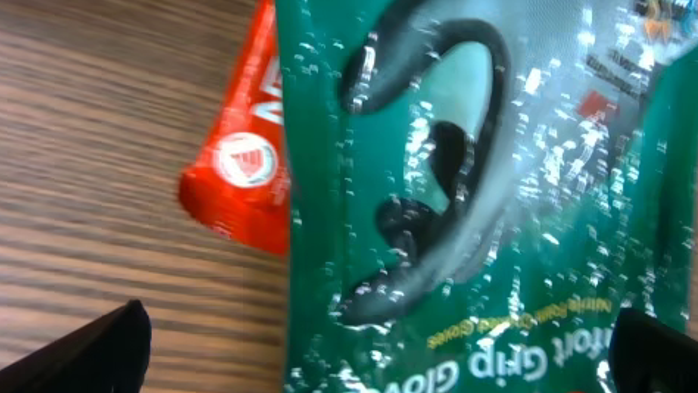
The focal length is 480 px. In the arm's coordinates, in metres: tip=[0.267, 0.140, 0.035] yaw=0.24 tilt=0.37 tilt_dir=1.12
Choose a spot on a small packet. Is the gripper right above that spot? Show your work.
Small packet: at (234, 180)
Going straight down, the gripper lands at: (357, 284)
Gap right in the image ≈ -0.028 m
Gap up in the image ≈ 0.024 m
Image right, in the arm's axes = (cos(yaw), sin(yaw)) = (cos(0.24), sin(0.24)) = (0.971, 0.238)
Image up, in the arm's axes = (-sin(yaw), cos(yaw)) = (-0.238, 0.971)
Move = gap right * image right + gap up * image up = -0.028 * (0.971, 0.238) + 0.024 * (-0.238, 0.971) = (-0.033, 0.017) m
Target = tip + move = (0.267, 0.140) + (-0.033, 0.017) = (0.234, 0.157) m
Distance to move = sqrt((-0.033)^2 + 0.017^2) = 0.037 m
Lined up (within 0.02 m)? 0.037 >= 0.02, so no
